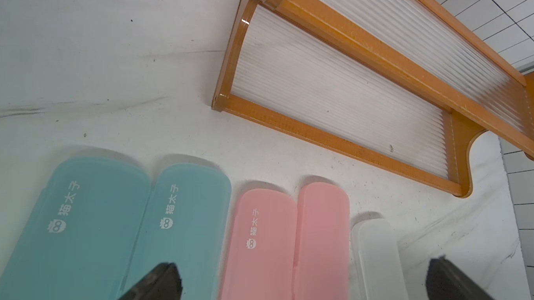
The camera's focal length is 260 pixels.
- fingertip-to-teal case at (182,232) lateral offset: Left 10 centimetres.
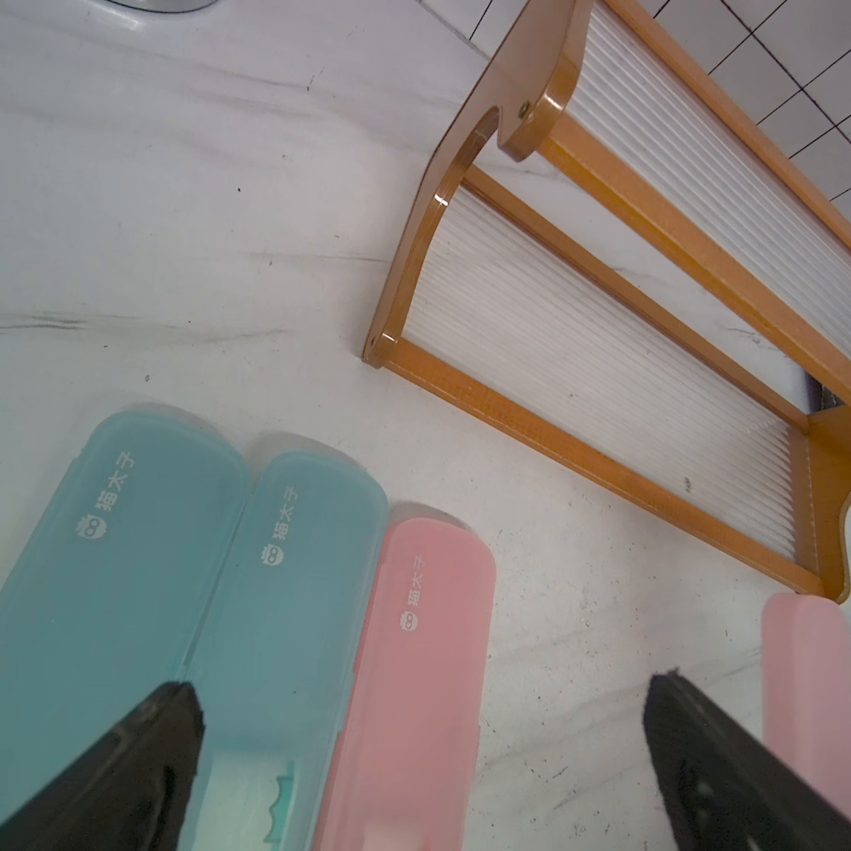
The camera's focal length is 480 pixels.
- fingertip-to-teal case at (274,657) lateral offset: Left 6 centimetres.
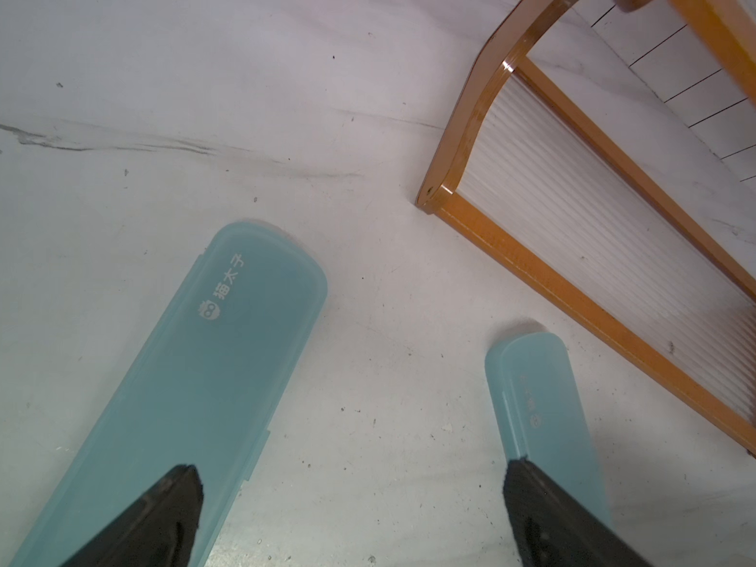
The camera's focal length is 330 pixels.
- fingertip-to-teal case at (193,403) lateral offset: Left 7 centimetres.
